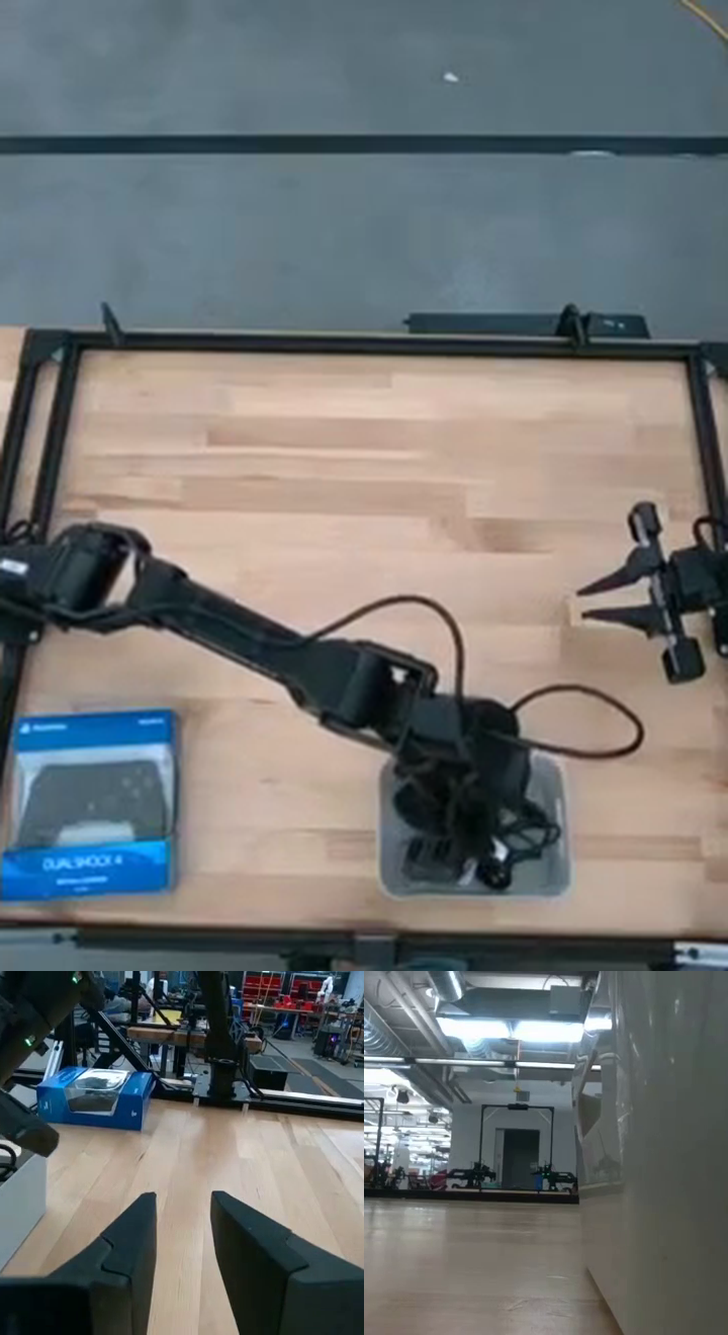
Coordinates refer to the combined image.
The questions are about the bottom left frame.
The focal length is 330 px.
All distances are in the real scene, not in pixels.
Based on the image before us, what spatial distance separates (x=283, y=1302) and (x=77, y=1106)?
0.544 m

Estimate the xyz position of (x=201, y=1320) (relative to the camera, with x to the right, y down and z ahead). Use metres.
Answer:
(0.016, 0.137, 0.269)

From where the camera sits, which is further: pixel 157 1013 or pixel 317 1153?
pixel 157 1013

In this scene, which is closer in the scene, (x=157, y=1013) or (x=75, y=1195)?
(x=75, y=1195)

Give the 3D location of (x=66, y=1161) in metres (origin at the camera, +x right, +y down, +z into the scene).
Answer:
(-0.164, 0.012, 0.451)

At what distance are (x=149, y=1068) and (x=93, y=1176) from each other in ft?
1.259

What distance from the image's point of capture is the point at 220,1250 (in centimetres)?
9.5

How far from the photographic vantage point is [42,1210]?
1.120ft

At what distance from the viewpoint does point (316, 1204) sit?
16.90 inches

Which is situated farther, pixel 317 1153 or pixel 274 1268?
pixel 317 1153

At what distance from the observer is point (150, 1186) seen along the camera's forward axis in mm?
420

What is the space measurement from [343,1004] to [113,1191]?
5285 millimetres

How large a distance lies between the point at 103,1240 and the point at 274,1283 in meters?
0.036

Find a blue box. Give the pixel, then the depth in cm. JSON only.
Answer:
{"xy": [96, 1098], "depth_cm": 55.1}

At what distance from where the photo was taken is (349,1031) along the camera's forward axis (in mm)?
4691

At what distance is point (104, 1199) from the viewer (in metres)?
0.384

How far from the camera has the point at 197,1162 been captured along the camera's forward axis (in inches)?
19.39

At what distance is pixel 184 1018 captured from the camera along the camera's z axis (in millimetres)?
2094
